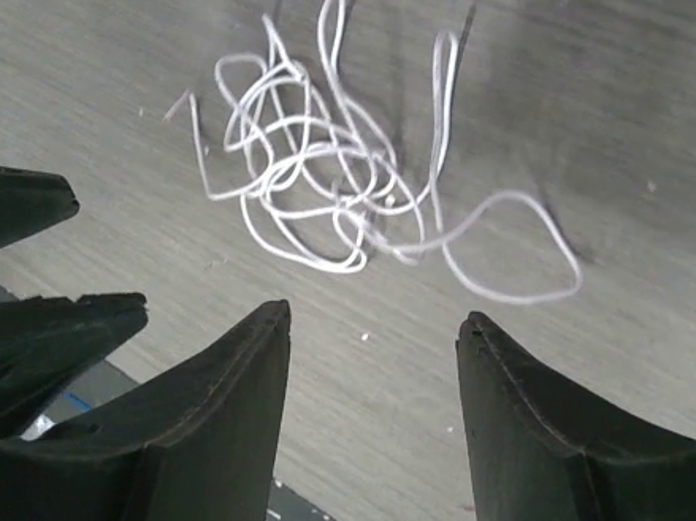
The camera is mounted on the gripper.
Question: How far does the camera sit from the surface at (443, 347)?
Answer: 8.9 inches

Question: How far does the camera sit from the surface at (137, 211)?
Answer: 11.3 inches

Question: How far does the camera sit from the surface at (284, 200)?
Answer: 9.2 inches

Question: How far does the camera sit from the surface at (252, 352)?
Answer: 4.4 inches

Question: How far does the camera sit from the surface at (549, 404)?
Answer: 3.4 inches

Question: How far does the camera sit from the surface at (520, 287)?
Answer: 7.7 inches

